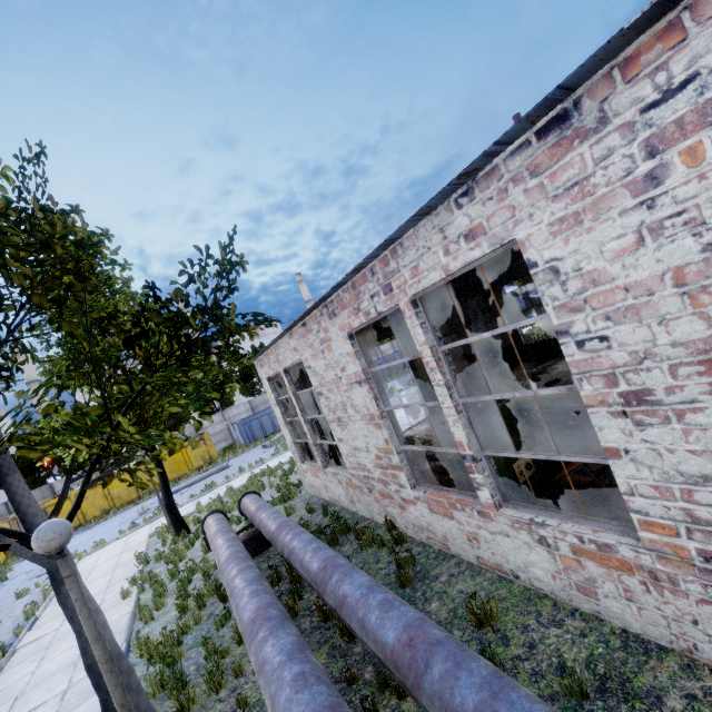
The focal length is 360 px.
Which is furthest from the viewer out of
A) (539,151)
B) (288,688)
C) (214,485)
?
(214,485)

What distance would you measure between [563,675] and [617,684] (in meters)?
0.47

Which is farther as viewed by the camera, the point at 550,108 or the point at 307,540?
the point at 307,540

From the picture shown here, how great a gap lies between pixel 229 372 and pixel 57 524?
39.2 meters

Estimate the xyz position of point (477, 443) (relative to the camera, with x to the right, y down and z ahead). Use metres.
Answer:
(1.68, 1.20, 4.90)

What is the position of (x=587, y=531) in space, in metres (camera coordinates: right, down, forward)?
(2.51, 1.90, 3.85)

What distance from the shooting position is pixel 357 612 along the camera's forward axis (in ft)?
12.8

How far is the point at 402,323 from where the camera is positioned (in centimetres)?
796

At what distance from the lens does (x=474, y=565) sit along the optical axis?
5.69 metres

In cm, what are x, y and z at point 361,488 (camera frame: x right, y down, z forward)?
(12, 319, 855)

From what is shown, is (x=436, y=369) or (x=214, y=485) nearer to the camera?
(x=436, y=369)

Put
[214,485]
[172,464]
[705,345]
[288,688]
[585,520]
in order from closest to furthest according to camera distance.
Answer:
[705,345] < [288,688] < [585,520] < [214,485] < [172,464]

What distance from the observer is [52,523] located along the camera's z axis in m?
3.47

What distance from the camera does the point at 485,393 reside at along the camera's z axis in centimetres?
856

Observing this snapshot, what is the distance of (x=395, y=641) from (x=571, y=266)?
3.72 metres

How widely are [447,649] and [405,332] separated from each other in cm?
1360

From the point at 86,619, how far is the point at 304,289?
77651 mm

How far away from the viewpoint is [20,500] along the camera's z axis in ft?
14.9

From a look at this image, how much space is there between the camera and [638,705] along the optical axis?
3160 mm

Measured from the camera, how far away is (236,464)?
24656mm

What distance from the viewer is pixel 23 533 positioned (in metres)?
4.40

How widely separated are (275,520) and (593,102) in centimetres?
793

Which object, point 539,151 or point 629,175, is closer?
point 629,175
